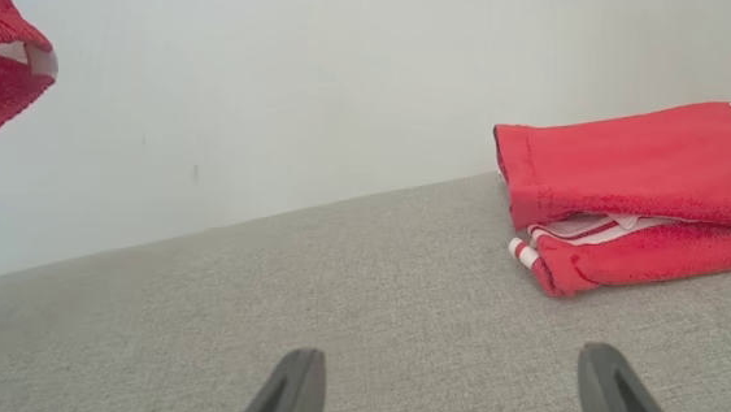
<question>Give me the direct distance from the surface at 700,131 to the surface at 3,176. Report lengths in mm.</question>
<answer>575 millimeters.</answer>
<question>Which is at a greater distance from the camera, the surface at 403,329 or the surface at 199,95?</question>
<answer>The surface at 199,95.</answer>
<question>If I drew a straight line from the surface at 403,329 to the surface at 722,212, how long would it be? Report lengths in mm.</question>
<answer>152 millimeters.</answer>
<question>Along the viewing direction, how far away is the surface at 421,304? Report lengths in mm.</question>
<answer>289 millimeters.</answer>
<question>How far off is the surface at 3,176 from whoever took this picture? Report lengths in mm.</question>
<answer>628 millimeters.</answer>
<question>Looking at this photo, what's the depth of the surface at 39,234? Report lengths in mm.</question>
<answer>646 millimeters.</answer>
